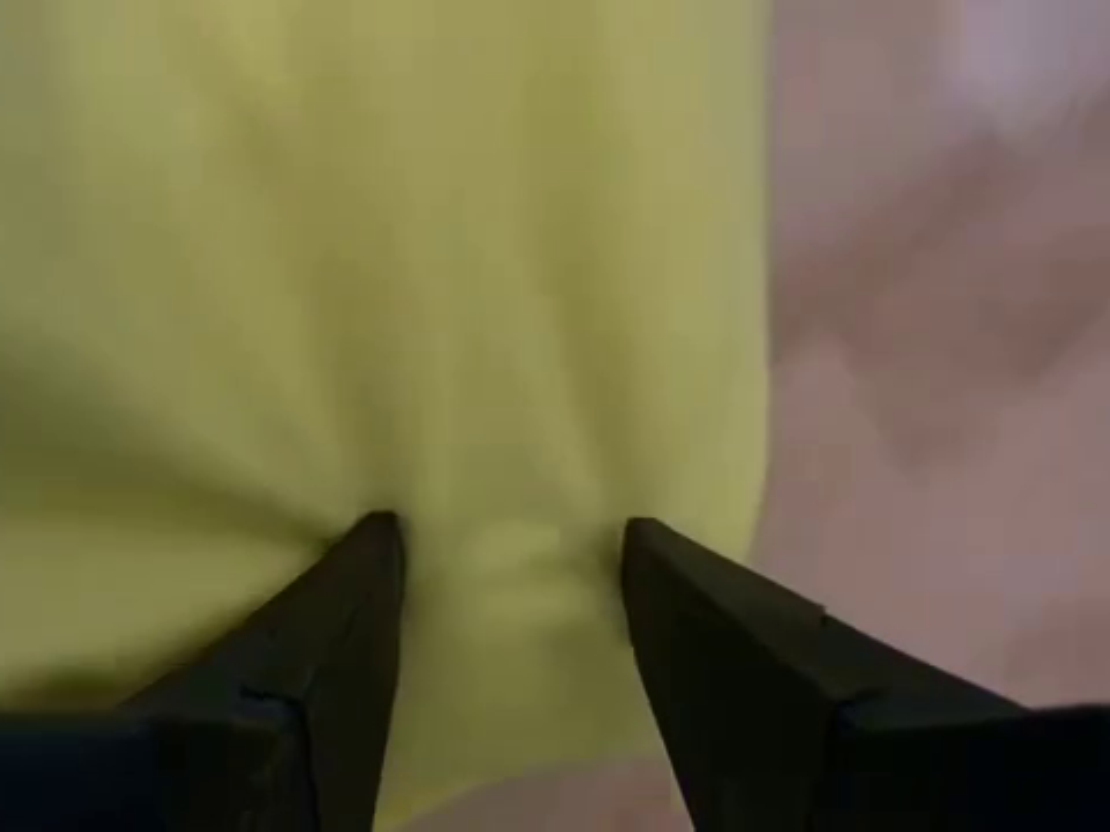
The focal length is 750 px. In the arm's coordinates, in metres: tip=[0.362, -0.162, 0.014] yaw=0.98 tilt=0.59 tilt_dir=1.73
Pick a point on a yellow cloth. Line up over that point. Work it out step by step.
Yellow cloth: at (200, 276)
Spot straight below the gripper: (478, 543)
Gap right in the image: about -0.044 m
Gap up in the image: about 0.040 m
Image right, in the arm's axes = (cos(yaw), sin(yaw)) = (cos(0.98), sin(0.98)) = (0.557, 0.830)
Image up, in the arm's axes = (-sin(yaw), cos(yaw)) = (-0.830, 0.557)
Move = gap right * image right + gap up * image up = -0.044 * (0.557, 0.830) + 0.040 * (-0.830, 0.557) = (-0.058, -0.014) m
Goal = tip + move = (0.362, -0.162) + (-0.058, -0.014) = (0.304, -0.176) m
Distance to move = sqrt((-0.058)^2 + (-0.014)^2) = 0.060 m
Lined up to begin with (within 0.02 m)? 0.060 >= 0.02, so no
